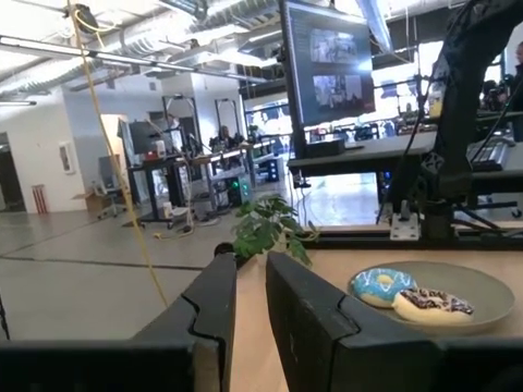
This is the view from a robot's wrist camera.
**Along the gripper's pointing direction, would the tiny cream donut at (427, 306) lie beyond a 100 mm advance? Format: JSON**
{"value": true}

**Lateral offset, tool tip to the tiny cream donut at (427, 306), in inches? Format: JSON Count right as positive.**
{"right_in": 9.7}

